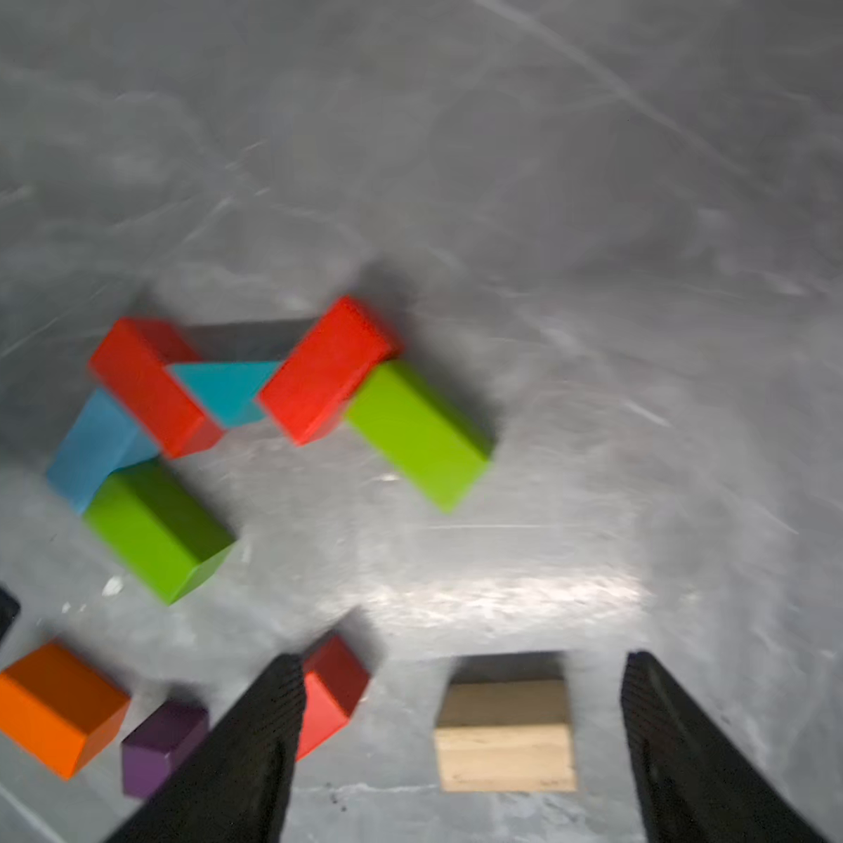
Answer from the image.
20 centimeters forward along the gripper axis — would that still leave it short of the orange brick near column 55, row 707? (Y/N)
N
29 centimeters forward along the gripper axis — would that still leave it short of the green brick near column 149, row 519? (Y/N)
N
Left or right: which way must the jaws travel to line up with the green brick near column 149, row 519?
left
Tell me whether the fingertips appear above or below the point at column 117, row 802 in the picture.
above
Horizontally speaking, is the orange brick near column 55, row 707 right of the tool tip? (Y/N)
N
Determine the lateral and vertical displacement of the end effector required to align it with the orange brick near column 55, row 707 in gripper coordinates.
left 21.0 centimeters, down 15.8 centimeters
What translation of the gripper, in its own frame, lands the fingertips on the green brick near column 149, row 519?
left 14.5 centimeters, down 5.9 centimeters, forward 12.2 centimeters
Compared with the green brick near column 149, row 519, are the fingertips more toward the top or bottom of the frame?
bottom
